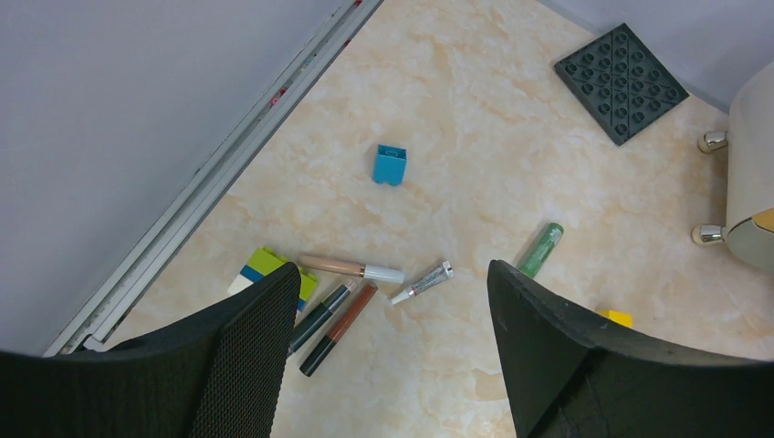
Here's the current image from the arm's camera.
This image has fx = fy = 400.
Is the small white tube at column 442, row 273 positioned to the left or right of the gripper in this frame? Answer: right
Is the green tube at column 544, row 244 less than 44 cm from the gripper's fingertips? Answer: yes
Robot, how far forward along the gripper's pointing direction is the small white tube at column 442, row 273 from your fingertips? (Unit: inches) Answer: about 5.3 in
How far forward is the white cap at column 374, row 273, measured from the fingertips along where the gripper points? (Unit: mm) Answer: about 127 mm
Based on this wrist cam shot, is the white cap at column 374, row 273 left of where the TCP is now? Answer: yes
